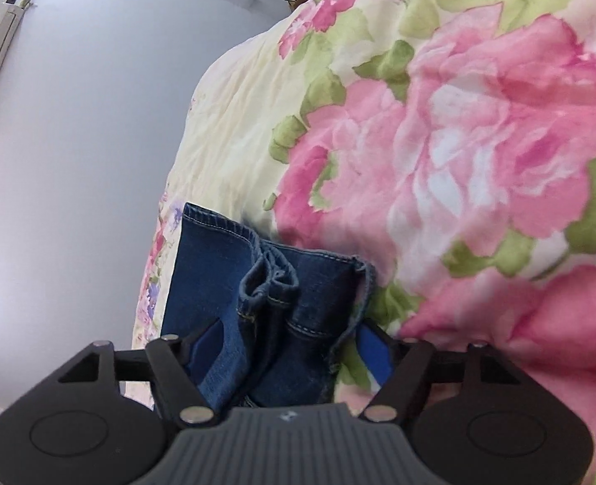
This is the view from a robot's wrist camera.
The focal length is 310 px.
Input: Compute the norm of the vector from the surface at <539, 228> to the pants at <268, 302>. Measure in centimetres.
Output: 11.9 cm
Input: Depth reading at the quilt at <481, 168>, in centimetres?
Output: 10.4 cm
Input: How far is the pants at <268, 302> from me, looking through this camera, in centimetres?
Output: 14.9 cm
